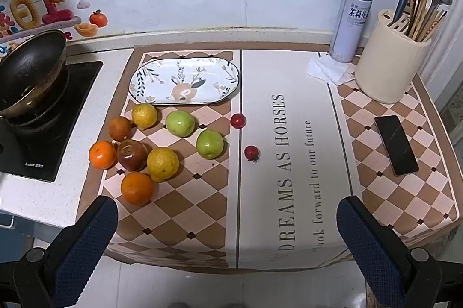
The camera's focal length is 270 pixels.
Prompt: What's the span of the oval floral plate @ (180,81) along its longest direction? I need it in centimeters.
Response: 28.2

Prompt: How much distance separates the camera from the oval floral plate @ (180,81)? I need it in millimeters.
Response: 668

